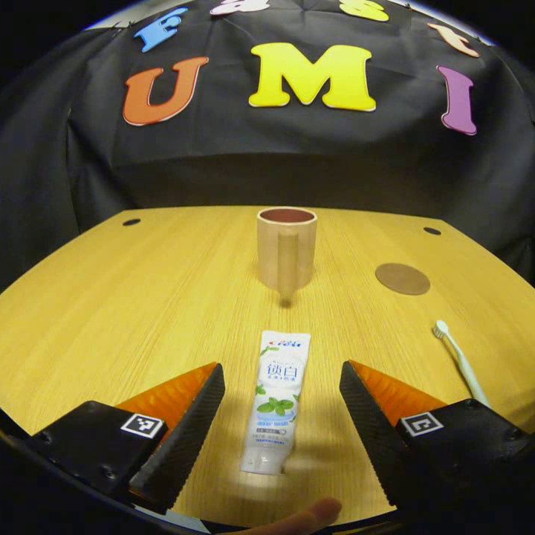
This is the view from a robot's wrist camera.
Could you tell me whether the cup would fit into a gap 160 mm wide? Answer yes or no.
yes
Between the toothpaste and the cup, which is further from where the shot was taken?
Depth comparison of the cup and the toothpaste: the farther is the cup.
